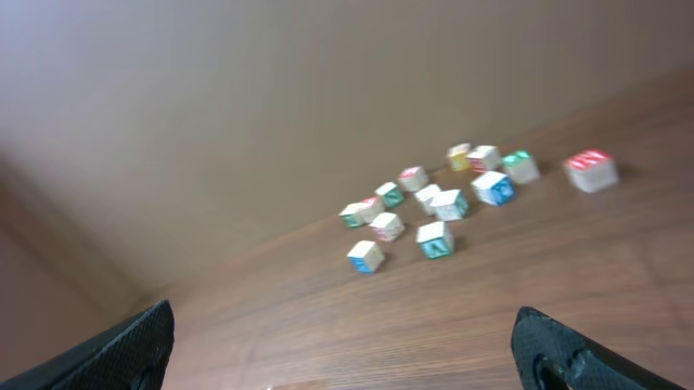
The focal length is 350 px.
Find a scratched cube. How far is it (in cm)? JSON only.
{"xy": [435, 237], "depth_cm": 40.3}
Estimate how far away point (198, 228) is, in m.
0.83
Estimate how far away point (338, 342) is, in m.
0.39
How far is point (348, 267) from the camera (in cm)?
51.3
